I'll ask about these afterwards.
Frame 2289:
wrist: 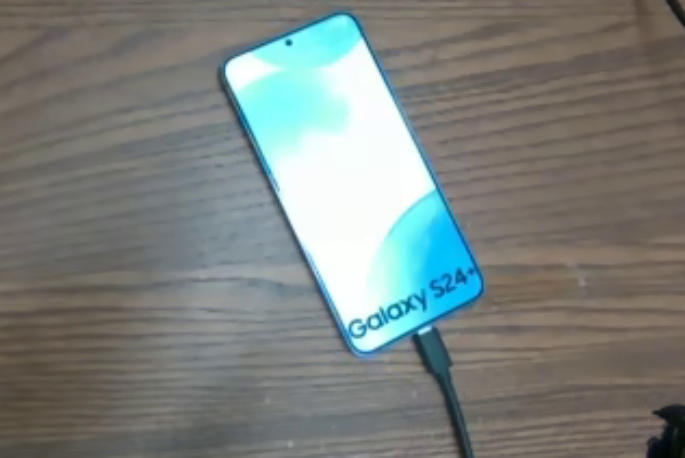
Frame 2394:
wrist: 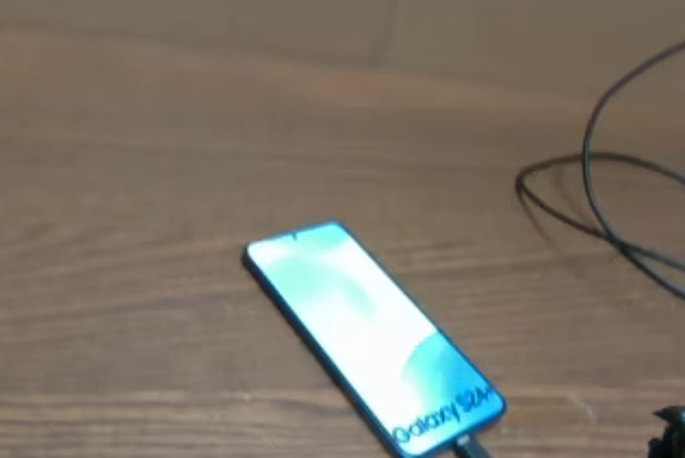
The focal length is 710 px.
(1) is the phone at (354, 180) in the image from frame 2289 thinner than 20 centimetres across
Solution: yes
